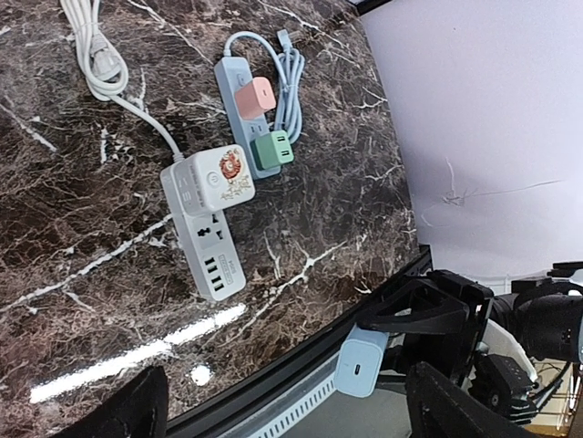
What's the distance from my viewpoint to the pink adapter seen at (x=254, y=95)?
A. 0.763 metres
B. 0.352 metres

B

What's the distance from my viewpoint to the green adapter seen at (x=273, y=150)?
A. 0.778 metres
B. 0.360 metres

B

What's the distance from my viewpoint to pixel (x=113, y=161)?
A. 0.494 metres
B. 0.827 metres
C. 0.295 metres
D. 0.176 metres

C

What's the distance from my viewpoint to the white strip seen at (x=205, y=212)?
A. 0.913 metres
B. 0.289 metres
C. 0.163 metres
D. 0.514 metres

B

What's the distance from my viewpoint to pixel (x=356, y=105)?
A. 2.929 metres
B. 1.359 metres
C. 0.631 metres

C

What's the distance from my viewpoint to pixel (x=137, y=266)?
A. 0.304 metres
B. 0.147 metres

A

